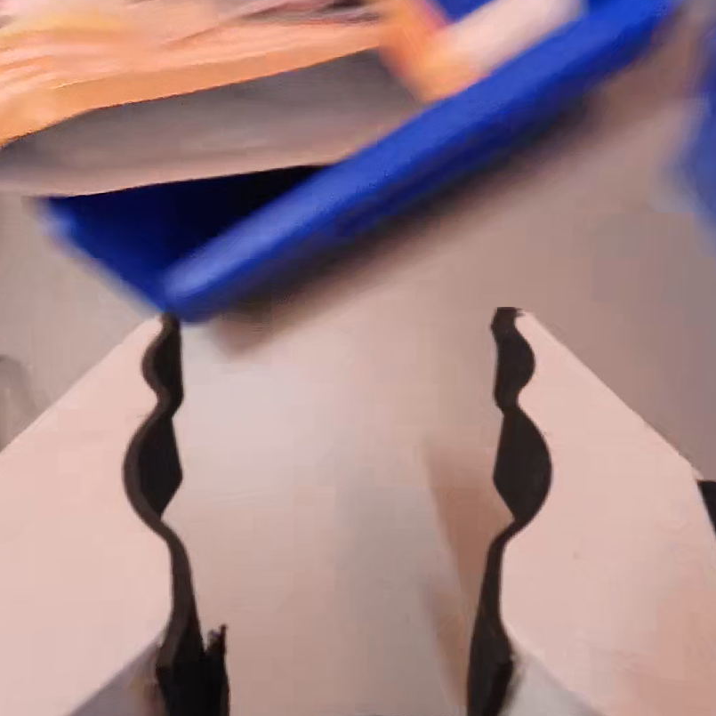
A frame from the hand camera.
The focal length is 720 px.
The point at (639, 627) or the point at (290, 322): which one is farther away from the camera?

The point at (290, 322).

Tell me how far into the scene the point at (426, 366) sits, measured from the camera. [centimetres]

28.9 centimetres.

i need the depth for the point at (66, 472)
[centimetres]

9.0 centimetres.

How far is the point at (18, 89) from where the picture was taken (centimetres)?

19.3 centimetres.

